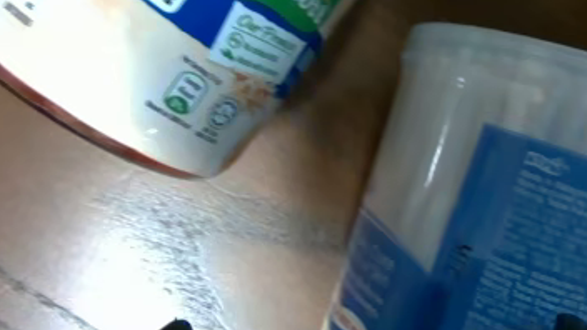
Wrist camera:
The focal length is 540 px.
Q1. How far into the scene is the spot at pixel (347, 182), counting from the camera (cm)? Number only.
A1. 16.6

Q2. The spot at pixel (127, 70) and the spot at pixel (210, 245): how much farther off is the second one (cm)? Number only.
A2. 7.1

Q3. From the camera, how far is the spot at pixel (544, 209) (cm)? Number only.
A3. 9.1

